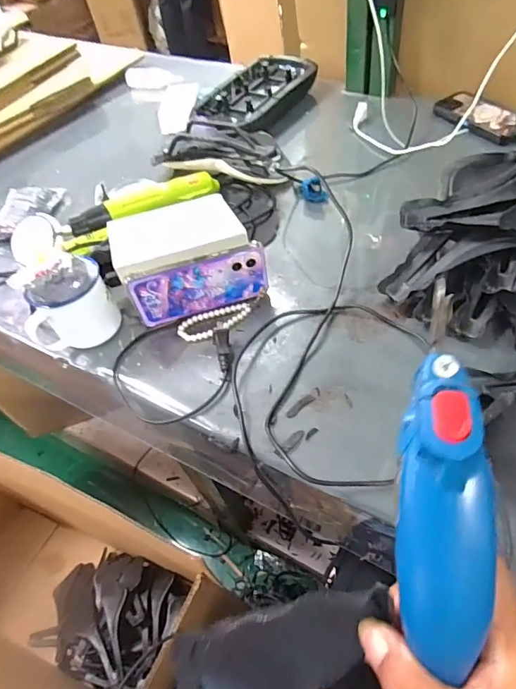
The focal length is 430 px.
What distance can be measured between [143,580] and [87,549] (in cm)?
26.5

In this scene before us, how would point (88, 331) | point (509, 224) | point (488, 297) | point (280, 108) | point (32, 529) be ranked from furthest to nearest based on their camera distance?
point (32, 529), point (280, 108), point (88, 331), point (488, 297), point (509, 224)

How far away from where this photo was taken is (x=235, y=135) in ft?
2.52

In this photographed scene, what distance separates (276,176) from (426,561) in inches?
26.34

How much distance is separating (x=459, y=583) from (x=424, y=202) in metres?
0.48

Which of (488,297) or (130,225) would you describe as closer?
(488,297)

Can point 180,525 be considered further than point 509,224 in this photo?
Yes

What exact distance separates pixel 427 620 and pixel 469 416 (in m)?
0.09

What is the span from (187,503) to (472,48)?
3.769 ft

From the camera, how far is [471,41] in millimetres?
817

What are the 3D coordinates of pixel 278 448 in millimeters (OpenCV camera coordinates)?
(23, 110, 438)

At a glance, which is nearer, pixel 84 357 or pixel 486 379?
pixel 486 379

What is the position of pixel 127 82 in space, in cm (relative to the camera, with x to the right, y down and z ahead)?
(-28.1, -56.8, 107.6)

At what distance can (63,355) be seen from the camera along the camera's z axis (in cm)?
57.6

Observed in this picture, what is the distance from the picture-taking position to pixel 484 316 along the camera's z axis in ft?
1.65

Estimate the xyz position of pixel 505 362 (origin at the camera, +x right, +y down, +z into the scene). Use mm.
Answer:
(278, 22, 467)

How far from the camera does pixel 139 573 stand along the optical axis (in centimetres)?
104.6

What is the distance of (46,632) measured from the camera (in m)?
1.09

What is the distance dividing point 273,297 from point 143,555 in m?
0.84

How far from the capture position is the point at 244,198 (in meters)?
0.74

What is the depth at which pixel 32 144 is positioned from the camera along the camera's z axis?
38.56 inches

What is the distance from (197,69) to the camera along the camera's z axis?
123.9 centimetres

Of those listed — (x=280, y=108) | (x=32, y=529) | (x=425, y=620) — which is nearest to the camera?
(x=425, y=620)
